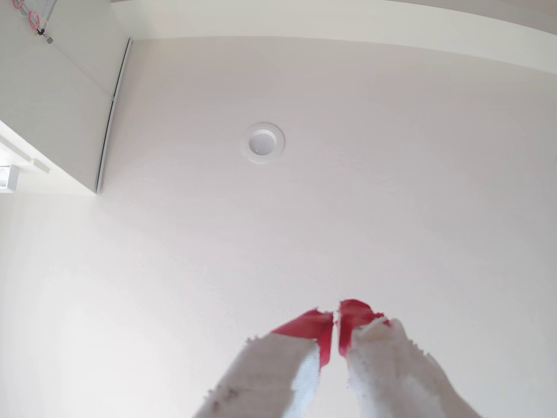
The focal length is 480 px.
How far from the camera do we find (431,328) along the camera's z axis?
0.589 metres

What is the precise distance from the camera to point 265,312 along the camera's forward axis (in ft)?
1.999

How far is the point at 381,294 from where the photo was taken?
0.605 m

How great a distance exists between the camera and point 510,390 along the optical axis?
557mm

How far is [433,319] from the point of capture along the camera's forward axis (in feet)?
1.941

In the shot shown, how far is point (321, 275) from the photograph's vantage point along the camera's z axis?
2.020 feet

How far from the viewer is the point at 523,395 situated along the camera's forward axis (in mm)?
553

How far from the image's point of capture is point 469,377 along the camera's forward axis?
1.862 feet

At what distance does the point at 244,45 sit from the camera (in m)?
0.712
